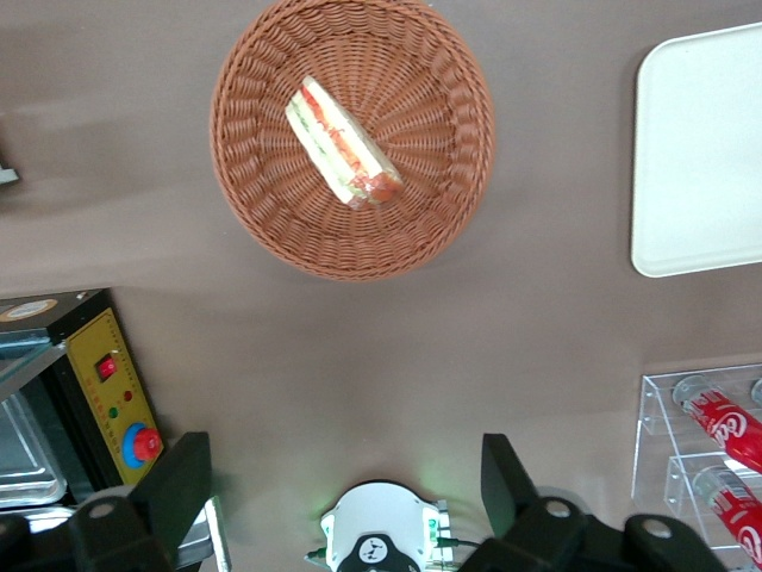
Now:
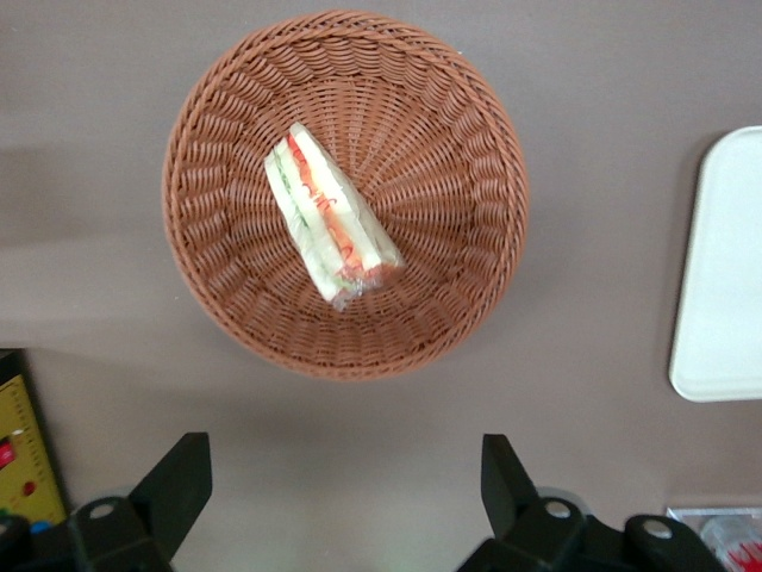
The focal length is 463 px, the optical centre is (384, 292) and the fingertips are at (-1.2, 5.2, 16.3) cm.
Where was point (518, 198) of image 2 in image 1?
[485, 116]
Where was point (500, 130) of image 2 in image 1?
[465, 63]
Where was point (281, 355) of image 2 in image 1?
[313, 265]
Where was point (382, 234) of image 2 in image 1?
[383, 156]
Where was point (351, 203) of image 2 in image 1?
[356, 130]
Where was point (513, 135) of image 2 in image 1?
[476, 65]
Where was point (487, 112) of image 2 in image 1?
[454, 50]
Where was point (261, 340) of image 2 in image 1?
[296, 254]
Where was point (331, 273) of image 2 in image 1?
[346, 182]
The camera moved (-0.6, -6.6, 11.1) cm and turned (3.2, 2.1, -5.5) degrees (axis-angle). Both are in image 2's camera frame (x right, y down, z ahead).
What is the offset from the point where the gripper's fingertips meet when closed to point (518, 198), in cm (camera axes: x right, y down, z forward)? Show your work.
In image 1: (485, 116)
Lens distortion: small
With the camera's turn undone = (485, 116) rotated by (-3.2, -2.1, 5.5) degrees = (480, 156)
Shift in y = 156 − 198 = -42 px
Pixels from centre = 156 − 292 = -136 px
Depth = (focal length × move down − pixels from centre × move ahead) ÷ shift = (463 × (-6.6) − (-136) × 11.1) ÷ (-42) = (-3055.8 − (-1509.6)) ÷ (-42) = -1546.2 ÷ (-42) = 36.8 cm
Right of the camera = (x − centre x) × depth ÷ focal length = (518 − 384) × 36.8 ÷ 463 = 10.7 cm
Down from the camera = (y − centre y) × depth ÷ focal length = (198 − 292) × 36.8 ÷ 463 = -7.5 cm
From the fingertips = (right, down, depth) − fingertips = (10.7, -7.5, 36.8) − (-1.2, 5.2, 16.3) = (11.9, -12.7, 20.5) cm
Between the fingers? no
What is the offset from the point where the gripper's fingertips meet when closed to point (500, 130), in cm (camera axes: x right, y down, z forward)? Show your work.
In image 1: (465, 63)
Lens distortion: small
With the camera's turn undone = (465, 63) rotated by (-3.2, -2.1, 5.5) degrees = (465, 103)
Shift in x = 465 − 500 = -35 px
Pixels from centre = 465 − 384 = 81 px
Depth = (focal length × move right − pixels from centre × move ahead) ÷ shift = (463 × (-0.6) − 81 × 11.1) ÷ (-35) = (-277.8 − 899.1) ÷ (-35) = -1176.9 ÷ (-35) = 33.6 cm
Right of the camera = (x − centre x) × depth ÷ focal length = (500 − 384) × 33.6 ÷ 463 = 8.4 cm
Down from the camera = (y − centre y) × depth ÷ focal length = (130 − 292) × 33.6 ÷ 463 = -11.8 cm
From the fingertips = (right, down, depth) − fingertips = (8.4, -11.8, 33.6) − (-1.2, 5.2, 16.3) = (9.6, -17.0, 17.3) cm
Between the fingers? no
